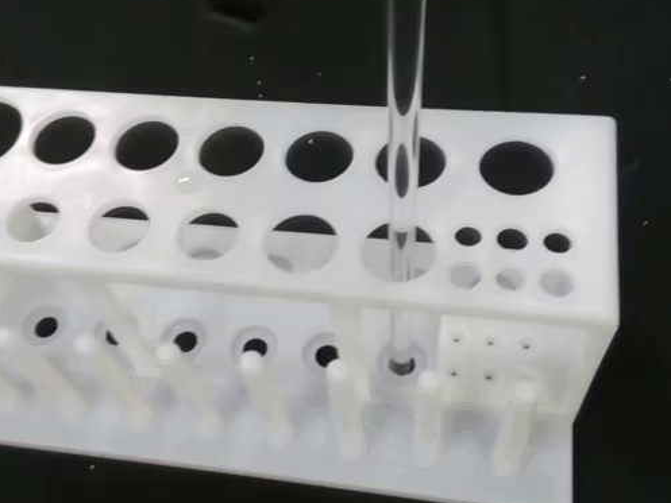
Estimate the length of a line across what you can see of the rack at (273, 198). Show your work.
True span ≈ 13.3 cm
Edges: (217, 470), (267, 101)
Span in the image = √((267 - 217)² + (470 - 101)²) = 372 px
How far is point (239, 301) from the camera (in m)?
0.331
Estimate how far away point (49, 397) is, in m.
0.297
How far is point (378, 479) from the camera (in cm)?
29.0
